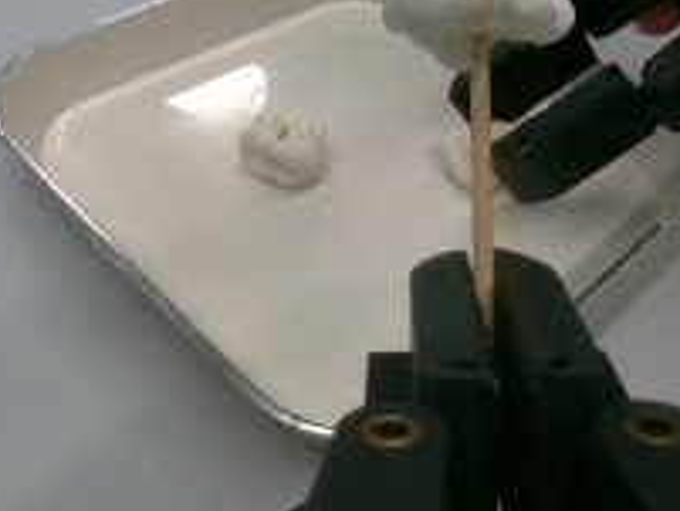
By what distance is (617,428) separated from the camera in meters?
0.065

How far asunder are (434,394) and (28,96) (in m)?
0.163

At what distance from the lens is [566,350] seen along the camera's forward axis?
76mm

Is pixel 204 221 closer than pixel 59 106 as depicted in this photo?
Yes

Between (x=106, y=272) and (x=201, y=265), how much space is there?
0.022m

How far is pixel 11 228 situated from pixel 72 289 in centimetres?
2.6

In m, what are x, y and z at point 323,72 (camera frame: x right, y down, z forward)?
(-0.005, -0.057, 0.233)

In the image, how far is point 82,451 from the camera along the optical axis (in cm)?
14.7

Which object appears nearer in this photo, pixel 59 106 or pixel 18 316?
pixel 18 316

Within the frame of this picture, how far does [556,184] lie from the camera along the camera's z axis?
0.186 m

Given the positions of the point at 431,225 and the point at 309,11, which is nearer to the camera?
the point at 431,225

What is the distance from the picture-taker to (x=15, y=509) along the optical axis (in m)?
0.139

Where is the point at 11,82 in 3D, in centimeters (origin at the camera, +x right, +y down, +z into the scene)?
(-8.3, -4.4, 19.4)

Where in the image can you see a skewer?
(478, 120)

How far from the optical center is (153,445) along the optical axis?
14.9 cm

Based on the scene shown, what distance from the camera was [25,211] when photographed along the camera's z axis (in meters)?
0.189

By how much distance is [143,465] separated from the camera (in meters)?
0.146

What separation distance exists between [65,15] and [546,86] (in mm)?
156
